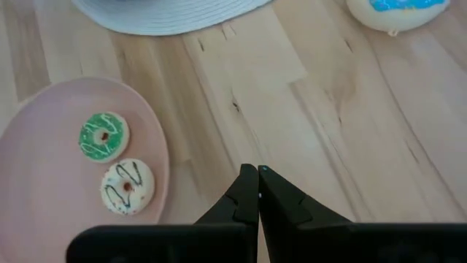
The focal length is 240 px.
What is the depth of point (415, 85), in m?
0.198
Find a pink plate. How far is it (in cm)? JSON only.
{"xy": [52, 207], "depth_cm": 23.3}
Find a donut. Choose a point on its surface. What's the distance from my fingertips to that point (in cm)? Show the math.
Where the fingertips would meet: pixel (257, 174), depth ≈ 10.9 cm
Donut: pixel (104, 134), depth ≈ 22.4 cm
Forward = object depth − fingertip depth = 22.4 − 10.9 = 11.5 cm
Right of the fingertips ≈ -13.4 cm
Down from the fingertips ≈ -1.7 cm
Straight-line distance = √(forward² + right² + down²) = √(11.5² + (-13.4)² + (-1.7)²) = 17.7 cm
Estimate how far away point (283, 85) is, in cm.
22.1
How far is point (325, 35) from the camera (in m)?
0.222
